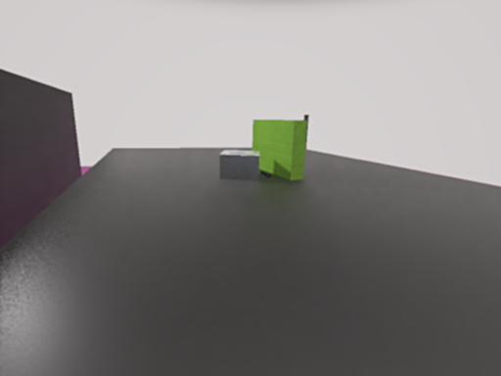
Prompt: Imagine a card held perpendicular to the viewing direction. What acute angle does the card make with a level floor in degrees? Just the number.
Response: 76

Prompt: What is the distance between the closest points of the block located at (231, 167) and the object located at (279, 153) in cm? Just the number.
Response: 3.3

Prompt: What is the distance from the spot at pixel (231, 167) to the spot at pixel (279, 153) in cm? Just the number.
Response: 13.7

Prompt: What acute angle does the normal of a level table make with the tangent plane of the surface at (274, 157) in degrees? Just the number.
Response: 0

